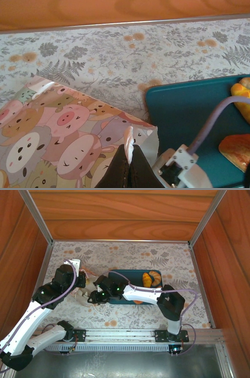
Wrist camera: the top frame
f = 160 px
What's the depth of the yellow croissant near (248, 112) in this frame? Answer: 40.7 cm
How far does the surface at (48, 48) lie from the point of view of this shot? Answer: 51.1 cm
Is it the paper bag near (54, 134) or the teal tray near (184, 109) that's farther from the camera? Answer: The teal tray
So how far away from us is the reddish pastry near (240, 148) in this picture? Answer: 35.2 cm
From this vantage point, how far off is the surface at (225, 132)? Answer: 40.4 cm
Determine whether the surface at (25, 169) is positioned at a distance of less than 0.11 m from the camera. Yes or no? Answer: No
